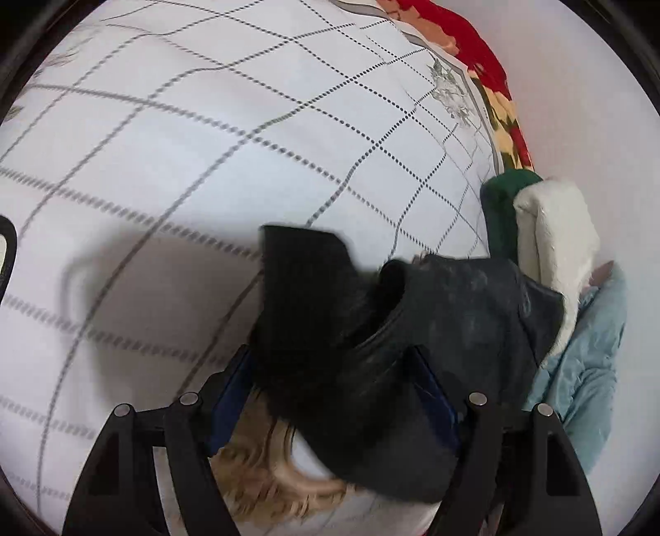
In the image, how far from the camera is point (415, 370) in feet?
0.337

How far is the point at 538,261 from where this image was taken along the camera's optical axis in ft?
1.020

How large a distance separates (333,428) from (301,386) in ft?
0.091

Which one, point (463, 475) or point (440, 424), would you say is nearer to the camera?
point (463, 475)

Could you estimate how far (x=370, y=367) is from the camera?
107 mm

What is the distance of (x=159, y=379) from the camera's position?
0.095 m

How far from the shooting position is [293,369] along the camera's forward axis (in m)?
0.105

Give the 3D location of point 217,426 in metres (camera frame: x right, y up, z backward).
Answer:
(-0.035, -0.047, -0.064)

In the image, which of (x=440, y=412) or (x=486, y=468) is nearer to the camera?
(x=486, y=468)

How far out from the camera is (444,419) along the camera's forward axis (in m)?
0.071

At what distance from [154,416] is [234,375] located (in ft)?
0.116

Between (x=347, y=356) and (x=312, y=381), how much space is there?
0.062 feet

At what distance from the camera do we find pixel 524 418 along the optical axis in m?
0.057

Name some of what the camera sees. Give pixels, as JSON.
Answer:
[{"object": "black garment", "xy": [413, 338]}, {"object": "white quilted bedspread", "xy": [206, 124]}, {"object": "red blanket", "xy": [474, 41]}, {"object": "light blue garment", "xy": [594, 371]}, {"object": "folded white fleece", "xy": [557, 248]}]

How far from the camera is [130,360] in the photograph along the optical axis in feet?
0.284

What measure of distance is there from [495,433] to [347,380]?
0.067 meters

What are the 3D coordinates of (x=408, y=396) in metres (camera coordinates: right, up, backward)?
(0.039, -0.059, -0.113)

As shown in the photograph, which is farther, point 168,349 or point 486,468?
point 168,349
